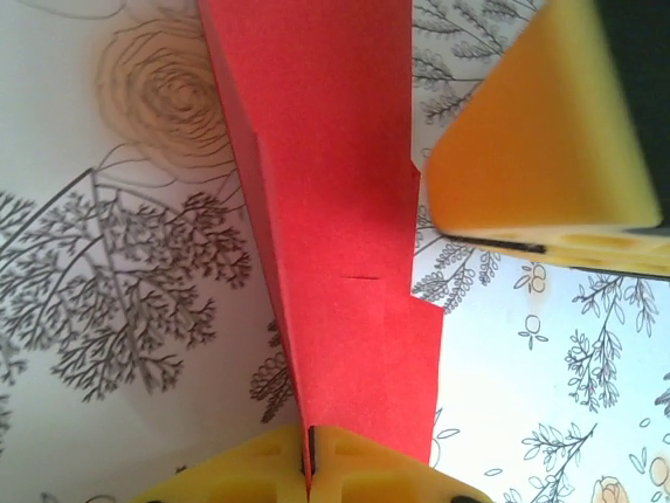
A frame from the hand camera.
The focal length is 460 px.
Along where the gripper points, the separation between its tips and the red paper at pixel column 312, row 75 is 60 mm.
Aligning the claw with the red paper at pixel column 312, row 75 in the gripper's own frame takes 1 mm to the right and 68 mm up.
